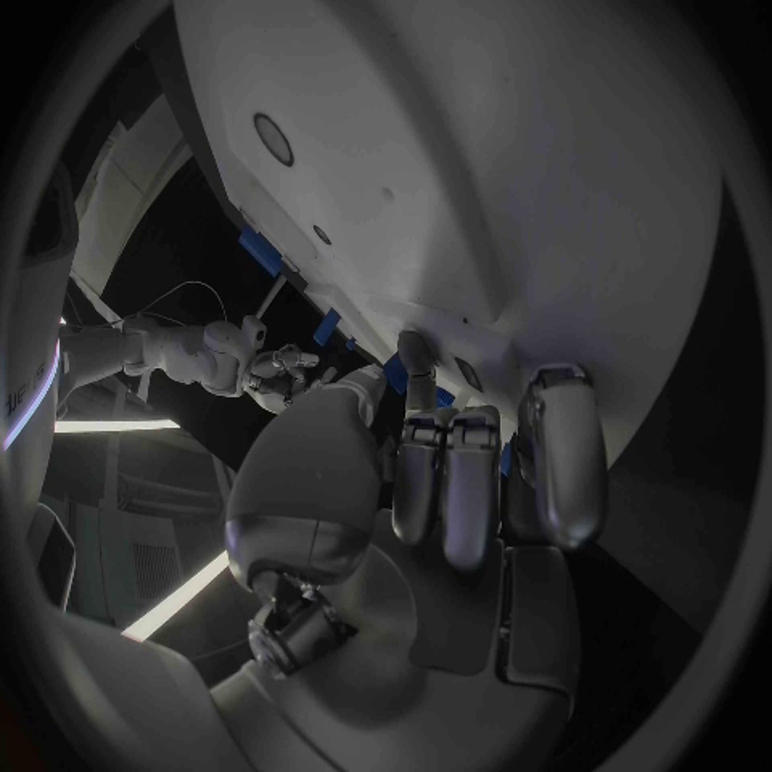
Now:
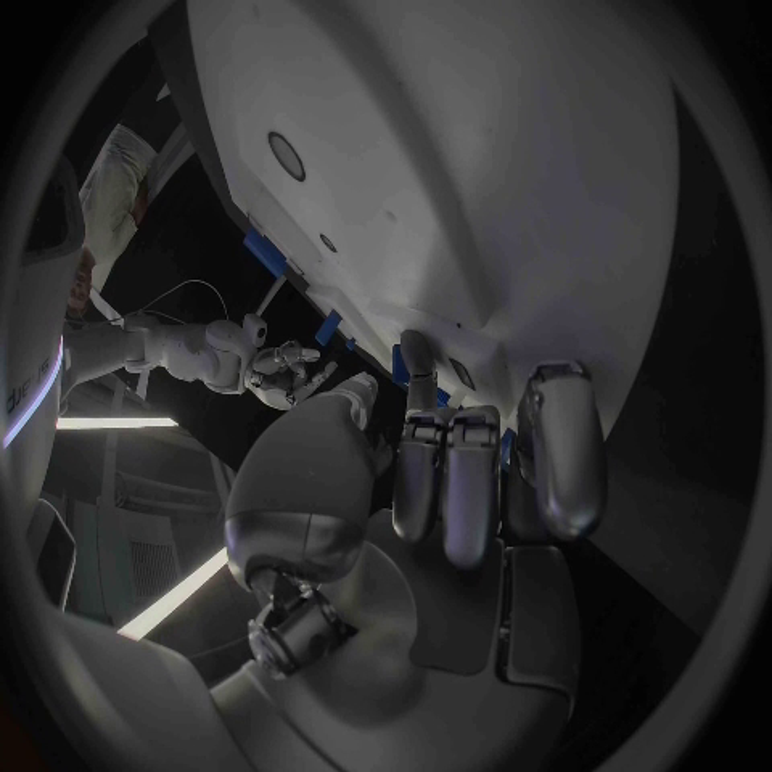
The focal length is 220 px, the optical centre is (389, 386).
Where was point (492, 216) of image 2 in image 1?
[507, 189]
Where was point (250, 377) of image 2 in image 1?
[248, 380]
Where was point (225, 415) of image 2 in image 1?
[226, 417]
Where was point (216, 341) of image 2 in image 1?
[214, 343]
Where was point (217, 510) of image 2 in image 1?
[220, 512]
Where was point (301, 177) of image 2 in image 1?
[289, 162]
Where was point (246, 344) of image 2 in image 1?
[245, 347]
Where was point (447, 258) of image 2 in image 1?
[454, 238]
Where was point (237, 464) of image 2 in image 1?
[237, 465]
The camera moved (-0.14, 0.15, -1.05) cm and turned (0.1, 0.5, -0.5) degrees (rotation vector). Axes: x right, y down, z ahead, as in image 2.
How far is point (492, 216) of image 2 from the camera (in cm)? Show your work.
In image 1: (507, 189)
Lens distortion: too large to triangulate
Depth ≈ 4.7 cm
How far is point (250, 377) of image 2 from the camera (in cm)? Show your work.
In image 1: (248, 380)
Lens distortion: too large to triangulate
Depth ≈ 38.2 cm
